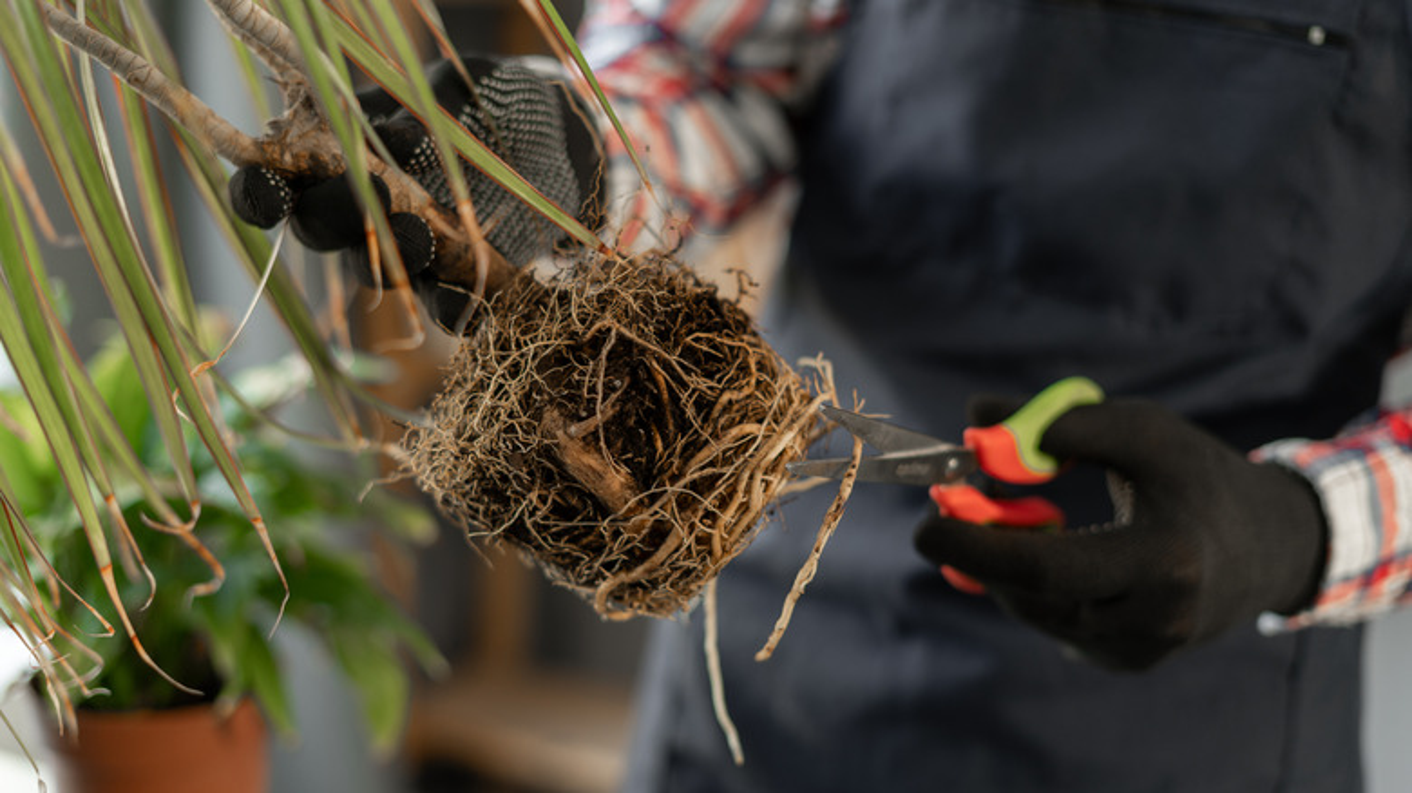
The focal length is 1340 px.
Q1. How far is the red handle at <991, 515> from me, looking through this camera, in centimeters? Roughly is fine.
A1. It's about 53 cm away.

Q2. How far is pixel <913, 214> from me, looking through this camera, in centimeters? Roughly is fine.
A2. It's about 64 cm away.

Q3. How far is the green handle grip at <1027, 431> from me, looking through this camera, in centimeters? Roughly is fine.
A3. It's about 51 cm away.

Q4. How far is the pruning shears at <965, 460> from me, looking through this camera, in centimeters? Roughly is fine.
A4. It's about 50 cm away.

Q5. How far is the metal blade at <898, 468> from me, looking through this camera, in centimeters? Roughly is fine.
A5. It's about 47 cm away.

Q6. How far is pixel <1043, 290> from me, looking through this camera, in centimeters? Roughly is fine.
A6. It's about 61 cm away.

